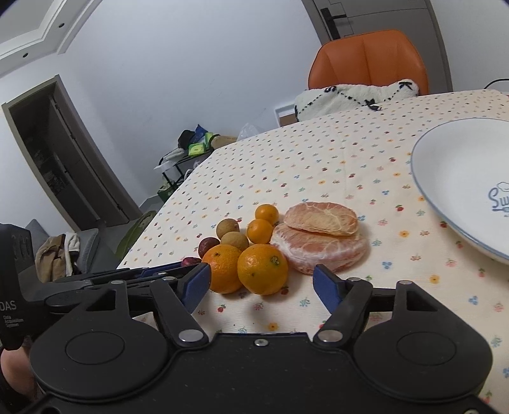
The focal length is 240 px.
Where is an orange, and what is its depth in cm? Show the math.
Position in the image: (262, 267)
Opposite edges: (237, 269), (288, 269)
Span in the image = 288 - 237 = 51 px
Actual span: about 3.7 cm
Distance = focal length * actual span / span in the image = 240 * 3.7 / 51 = 17.4 cm
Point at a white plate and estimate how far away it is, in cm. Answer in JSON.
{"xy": [460, 160], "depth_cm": 17.6}
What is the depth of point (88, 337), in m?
0.04
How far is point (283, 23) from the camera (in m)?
1.23
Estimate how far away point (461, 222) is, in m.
0.14
